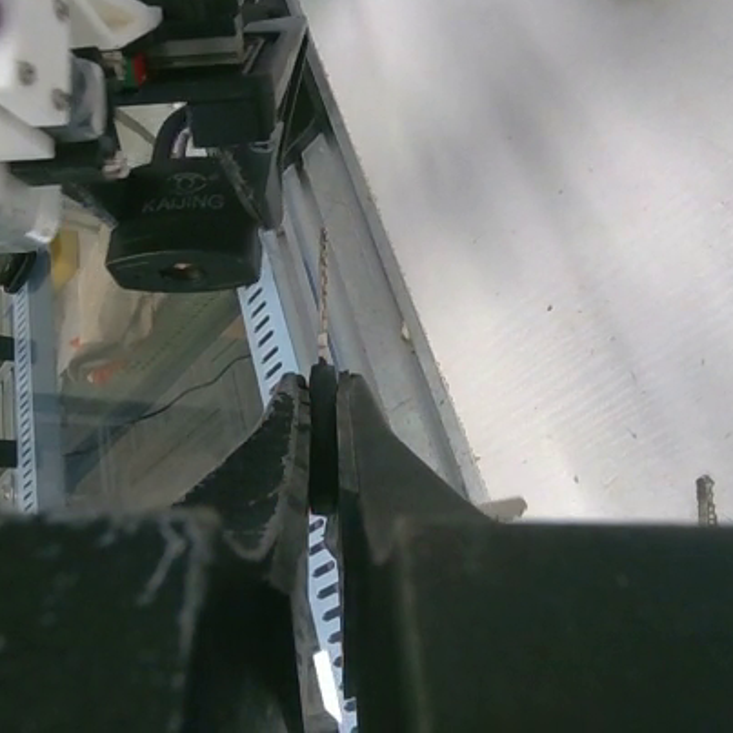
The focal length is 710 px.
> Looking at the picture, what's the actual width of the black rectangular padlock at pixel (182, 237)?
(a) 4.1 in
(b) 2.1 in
b
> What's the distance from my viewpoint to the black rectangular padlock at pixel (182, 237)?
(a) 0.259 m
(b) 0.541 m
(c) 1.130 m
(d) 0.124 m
a
